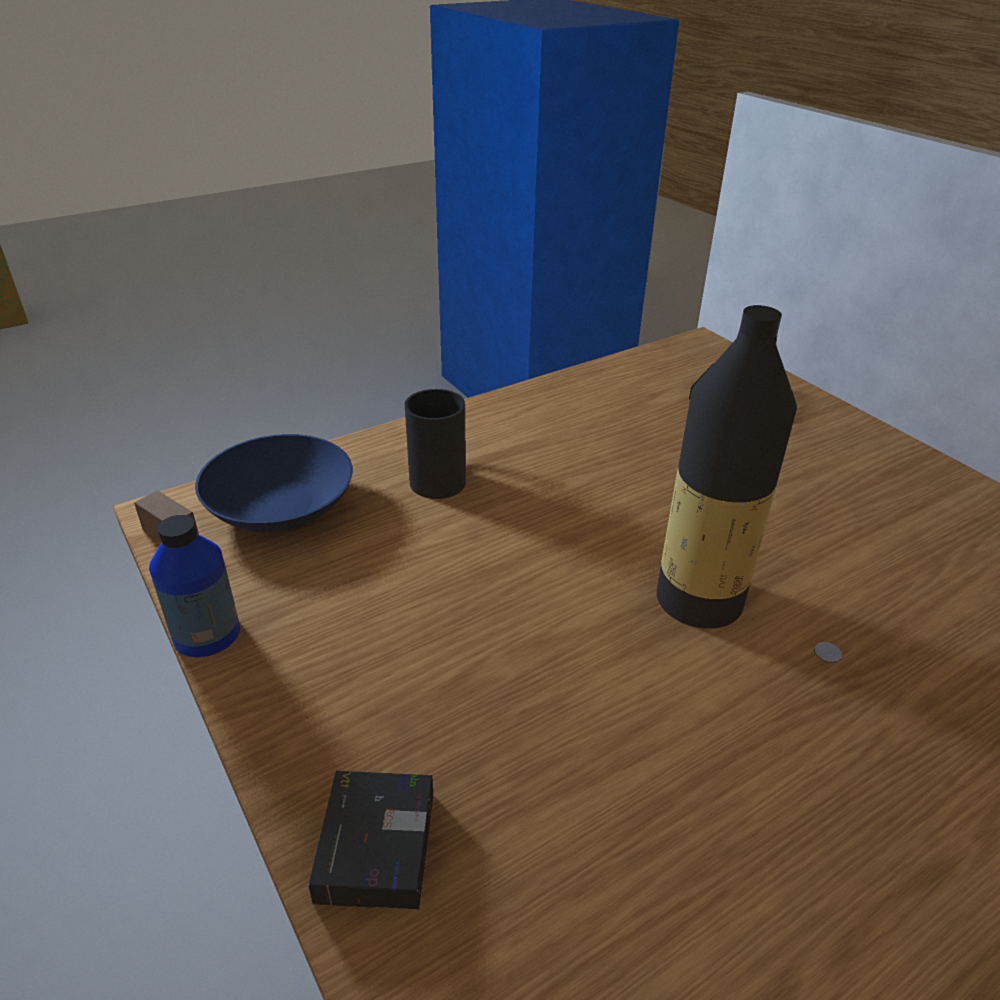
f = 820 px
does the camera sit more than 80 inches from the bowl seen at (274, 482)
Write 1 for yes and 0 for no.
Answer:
0
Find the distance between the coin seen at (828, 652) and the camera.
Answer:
Depth: 30.6 inches.
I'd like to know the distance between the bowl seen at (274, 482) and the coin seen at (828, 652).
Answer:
I get 25.1 inches.
